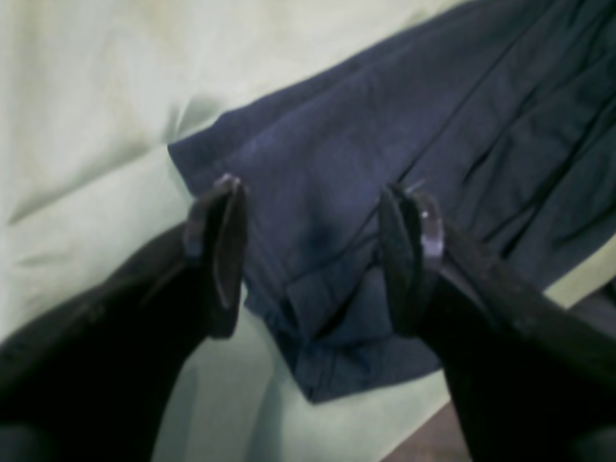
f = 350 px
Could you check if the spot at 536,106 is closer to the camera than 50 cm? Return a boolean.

true

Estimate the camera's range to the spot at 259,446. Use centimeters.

20.8 cm

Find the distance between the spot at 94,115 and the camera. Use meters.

0.198 m

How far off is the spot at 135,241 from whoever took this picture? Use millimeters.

199 mm

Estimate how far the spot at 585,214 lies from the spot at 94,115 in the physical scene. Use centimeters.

30.0 cm

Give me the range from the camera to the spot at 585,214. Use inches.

8.7 in

